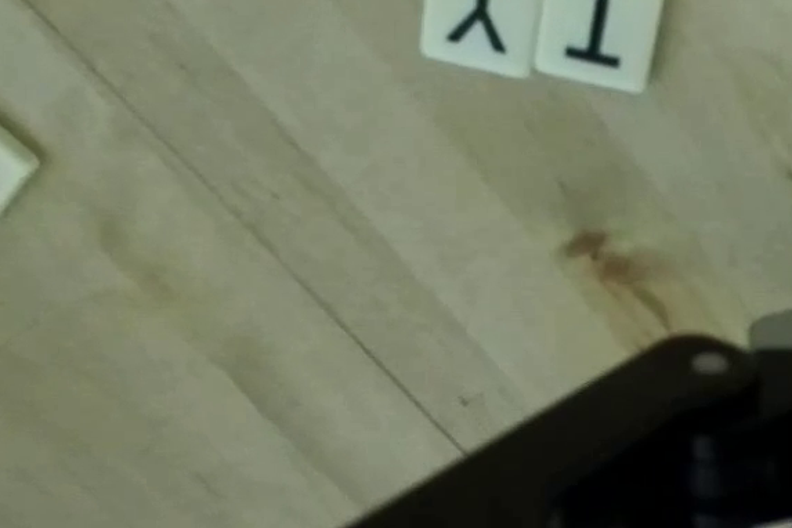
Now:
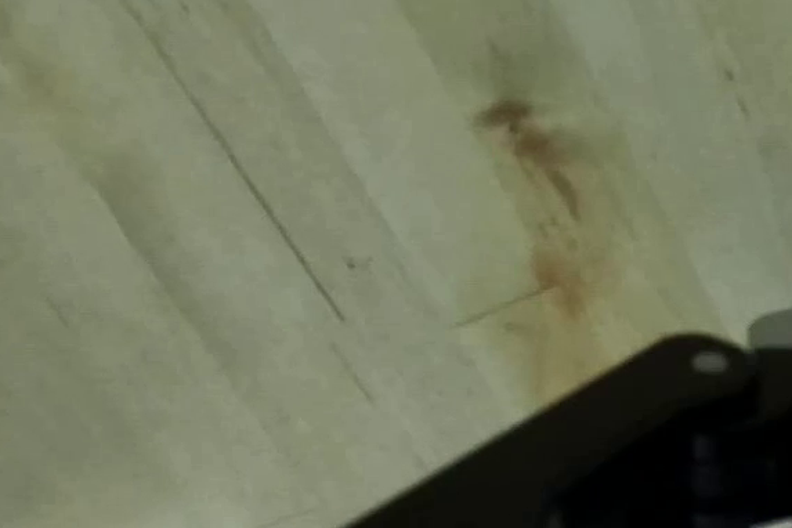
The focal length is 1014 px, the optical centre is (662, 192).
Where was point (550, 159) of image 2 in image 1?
[634, 279]
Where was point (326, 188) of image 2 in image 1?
[430, 337]
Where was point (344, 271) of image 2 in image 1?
[459, 409]
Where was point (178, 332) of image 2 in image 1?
[317, 487]
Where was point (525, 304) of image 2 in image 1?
hidden
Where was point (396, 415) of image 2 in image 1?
out of view
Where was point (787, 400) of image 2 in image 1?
on the gripper
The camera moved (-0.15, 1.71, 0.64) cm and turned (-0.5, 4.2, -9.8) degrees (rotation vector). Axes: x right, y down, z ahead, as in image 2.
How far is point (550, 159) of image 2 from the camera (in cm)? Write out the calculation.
In image 1: (634, 279)
Lens distortion: small
With the camera's turn undone = (634, 279) rotated by (0.5, -4.2, 9.8) degrees = (546, 258)
Parallax in y = 258 − 159 = 99 px
Pixels from centre = 258 − 192 = 66 px
Depth = (focal length × move down − pixels from centre × move ahead) / parallax = (1014 × 1.71 − 66 × 0.64) / 99 = (1733.94 − 42.24) / 99 = 1691.7 / 99 = 17.1 cm
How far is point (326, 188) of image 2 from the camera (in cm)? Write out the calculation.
In image 1: (430, 337)
Lens distortion: small
With the camera's turn undone = (430, 337) rotated by (0.5, -4.2, 9.8) degrees = (330, 282)
Parallax in y = 282 − 188 = 94 px
Pixels from centre = 282 − 192 = 90 px
Depth = (focal length × move down − pixels from centre × move ahead) / parallax = (1014 × 1.71 − 90 × 0.64) / 94 = (1733.94 − 57.6) / 94 = 1676.34 / 94 = 17.8 cm
